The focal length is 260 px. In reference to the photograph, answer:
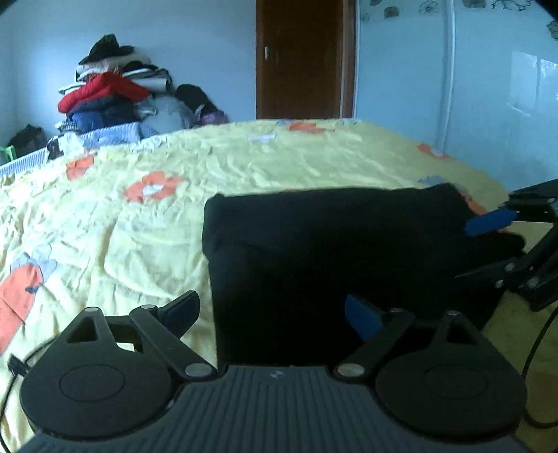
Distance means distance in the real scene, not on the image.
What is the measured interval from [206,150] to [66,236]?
1.036ft

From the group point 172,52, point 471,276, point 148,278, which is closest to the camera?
point 471,276

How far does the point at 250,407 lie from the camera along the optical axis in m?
0.047

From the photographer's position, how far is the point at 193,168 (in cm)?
40.4

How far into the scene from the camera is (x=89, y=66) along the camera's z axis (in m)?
1.292

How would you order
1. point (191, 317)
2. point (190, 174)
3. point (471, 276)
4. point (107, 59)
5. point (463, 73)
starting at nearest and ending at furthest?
point (191, 317)
point (471, 276)
point (190, 174)
point (463, 73)
point (107, 59)

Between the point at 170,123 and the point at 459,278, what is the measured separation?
75.85 inches

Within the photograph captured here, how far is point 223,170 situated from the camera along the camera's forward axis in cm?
39.1

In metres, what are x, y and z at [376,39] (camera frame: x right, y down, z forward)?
(0.521, -1.014, 1.008)

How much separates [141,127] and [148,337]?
1.052 m

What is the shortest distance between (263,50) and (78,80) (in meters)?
1.661

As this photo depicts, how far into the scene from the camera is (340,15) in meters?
1.794

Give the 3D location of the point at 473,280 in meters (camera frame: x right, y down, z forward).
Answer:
(0.153, 0.037, 0.157)

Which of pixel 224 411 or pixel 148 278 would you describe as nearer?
pixel 224 411

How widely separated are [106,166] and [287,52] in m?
2.247

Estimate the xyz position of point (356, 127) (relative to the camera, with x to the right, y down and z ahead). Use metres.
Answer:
(0.215, -0.286, 0.639)

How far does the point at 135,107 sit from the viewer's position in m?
1.531

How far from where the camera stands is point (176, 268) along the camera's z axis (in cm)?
20.9

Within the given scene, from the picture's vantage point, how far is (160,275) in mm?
201

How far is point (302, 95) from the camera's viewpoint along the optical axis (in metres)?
2.288

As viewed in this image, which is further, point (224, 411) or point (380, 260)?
point (380, 260)

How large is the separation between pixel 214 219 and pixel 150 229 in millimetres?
89

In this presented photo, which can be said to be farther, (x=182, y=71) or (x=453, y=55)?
(x=182, y=71)
